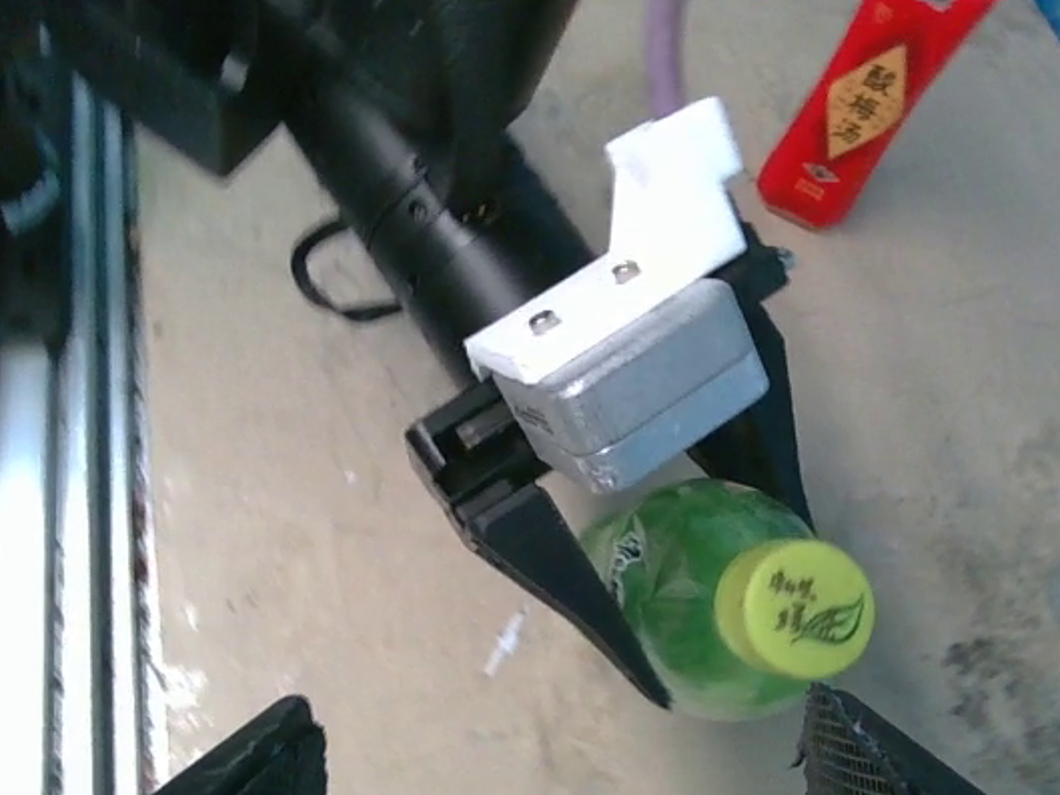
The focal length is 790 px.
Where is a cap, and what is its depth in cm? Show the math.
Location: (794, 599)
Edges: (716, 609), (874, 609)
Size in pixels = 874 - 716 = 158 px
Actual size: about 3.3 cm
Distance = focal length * actual size / size in pixels = 790 * 3.3 / 158 = 16.5 cm
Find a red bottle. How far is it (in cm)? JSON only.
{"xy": [904, 35], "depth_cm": 38.2}
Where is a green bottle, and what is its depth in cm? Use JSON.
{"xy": [748, 609], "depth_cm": 16.4}
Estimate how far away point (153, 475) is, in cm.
37.1
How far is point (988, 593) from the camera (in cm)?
42.6
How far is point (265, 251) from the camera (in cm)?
43.1
